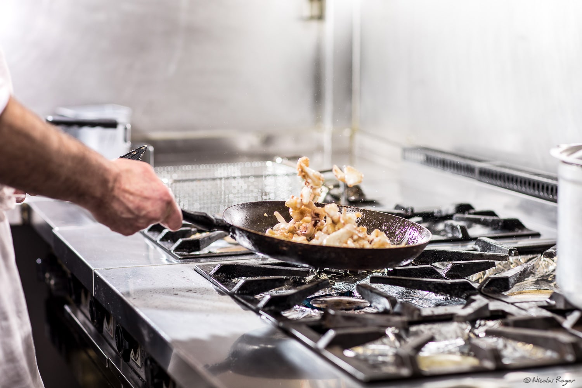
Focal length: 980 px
(1) Is the gas stove @ column 417, row 301 farther from the camera than the metal container @ column 97, row 133? Answer yes or no.
Solution: No.
(2) I'm wondering how far the spot at column 149, row 71 is from the metal mesh basket @ column 229, row 184. Use feet.
Solution: 2.1 feet.
(3) Guess how far the black frying pan @ column 316, row 255 is from the lens. Use feet.
Solution: 4.3 feet.
(4) If I'm looking through this camera, how far away is the metal mesh basket (feet)?
Solution: 6.6 feet.
(5) Is it the spot at column 402, row 236 or the spot at column 149, row 71 that's farther from the camera?
Solution: The spot at column 149, row 71.
(6) Quick one: depth of the spot at column 342, row 246 (feet)?
Solution: 4.2 feet.
(7) I'd like to know the distance between the spot at column 373, row 71 and the spot at column 342, row 246. Use feet.
Solution: 4.4 feet.
(8) the camera and the spot at column 373, row 71 less than 20 feet apart? Answer yes or no.
Solution: Yes.
